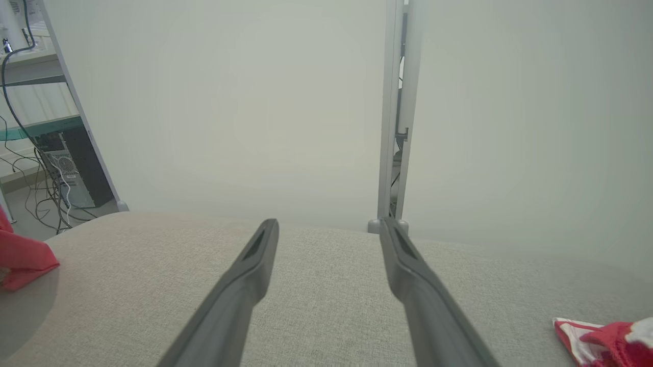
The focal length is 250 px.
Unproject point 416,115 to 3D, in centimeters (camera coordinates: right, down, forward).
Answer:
(21.7, -21.2, 59.4)

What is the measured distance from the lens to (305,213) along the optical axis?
0.78 m

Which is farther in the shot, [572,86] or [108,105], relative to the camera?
[108,105]

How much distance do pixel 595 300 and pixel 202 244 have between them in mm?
559

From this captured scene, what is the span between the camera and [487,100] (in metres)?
0.54

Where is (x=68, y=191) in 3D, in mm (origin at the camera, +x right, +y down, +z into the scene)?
(-1474, -77, 1391)

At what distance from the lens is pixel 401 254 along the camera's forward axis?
0.09 metres

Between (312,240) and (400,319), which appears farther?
(312,240)

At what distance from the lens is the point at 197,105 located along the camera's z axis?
706mm

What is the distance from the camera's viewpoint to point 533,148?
0.55 m

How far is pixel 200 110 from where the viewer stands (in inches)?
27.98

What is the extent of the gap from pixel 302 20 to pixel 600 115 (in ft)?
2.20

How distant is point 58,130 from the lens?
122.8 cm

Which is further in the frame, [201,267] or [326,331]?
[201,267]

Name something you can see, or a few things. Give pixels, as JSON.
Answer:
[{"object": "garment", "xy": [23, 254]}, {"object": "cloth", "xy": [607, 341]}]

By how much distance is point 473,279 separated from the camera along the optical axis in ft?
1.08

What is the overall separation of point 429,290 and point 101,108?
107.3 cm

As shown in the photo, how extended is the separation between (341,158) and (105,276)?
1.764 ft
